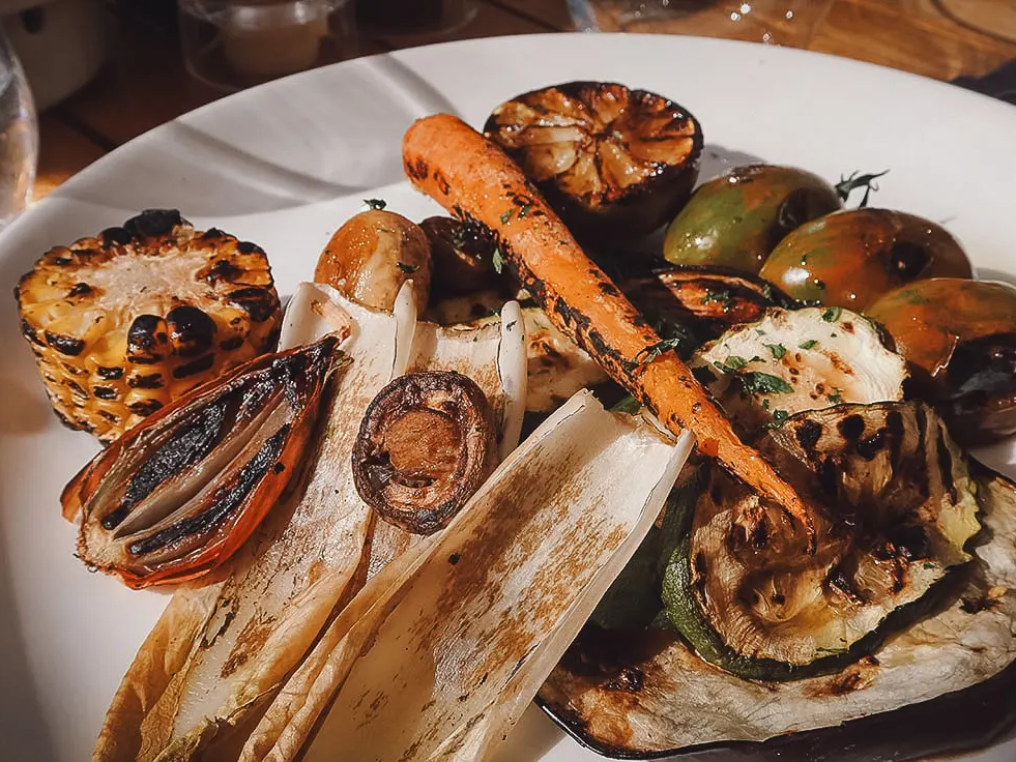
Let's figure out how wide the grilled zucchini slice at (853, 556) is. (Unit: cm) 4 cm
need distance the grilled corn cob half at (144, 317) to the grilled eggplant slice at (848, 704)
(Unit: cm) 16 cm
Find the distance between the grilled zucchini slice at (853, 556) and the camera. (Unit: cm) 26 cm
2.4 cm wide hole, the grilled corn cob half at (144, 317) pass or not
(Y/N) N
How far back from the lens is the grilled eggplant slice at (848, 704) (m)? 0.24 m
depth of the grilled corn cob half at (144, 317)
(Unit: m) 0.29 m
